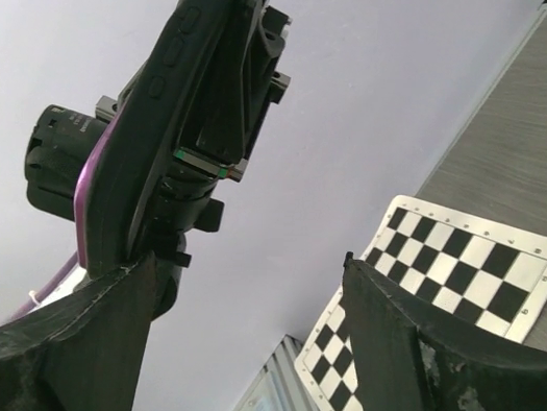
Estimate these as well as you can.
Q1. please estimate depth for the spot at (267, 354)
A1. Around 836 millimeters

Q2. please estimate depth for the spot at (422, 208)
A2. Around 676 millimeters

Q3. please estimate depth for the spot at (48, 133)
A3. Around 275 millimeters

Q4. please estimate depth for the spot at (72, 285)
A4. Around 341 millimeters

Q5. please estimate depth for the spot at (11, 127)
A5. Around 629 millimeters

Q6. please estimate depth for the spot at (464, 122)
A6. Around 714 millimeters

